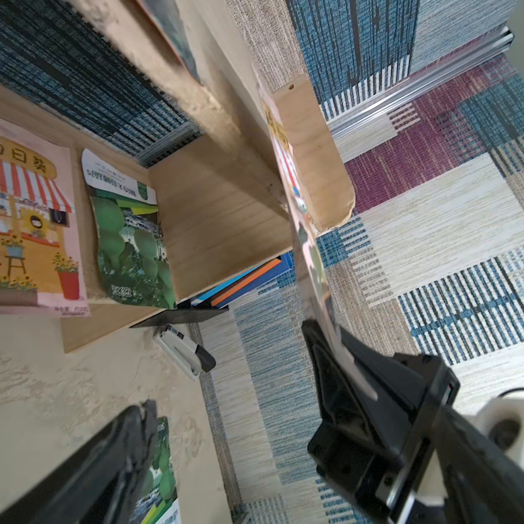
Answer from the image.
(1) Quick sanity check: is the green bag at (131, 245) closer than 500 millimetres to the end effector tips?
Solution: yes
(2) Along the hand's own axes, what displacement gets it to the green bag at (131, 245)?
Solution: 189 millimetres left; 59 millimetres down; 251 millimetres forward
